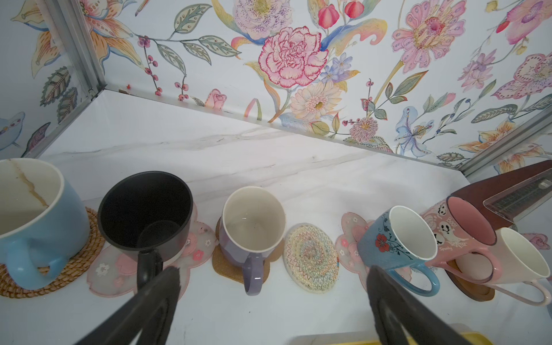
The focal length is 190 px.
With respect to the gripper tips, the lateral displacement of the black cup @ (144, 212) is 17.3 centimeters left.
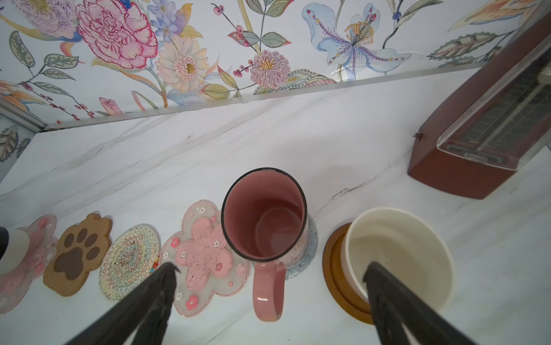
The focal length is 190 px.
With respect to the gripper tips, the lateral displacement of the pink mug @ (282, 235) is 2.3 centimeters right.
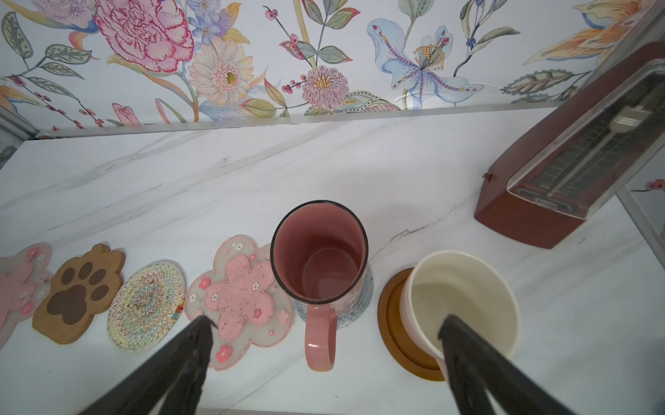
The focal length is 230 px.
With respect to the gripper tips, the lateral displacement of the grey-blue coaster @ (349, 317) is 3.4 centimeters right.
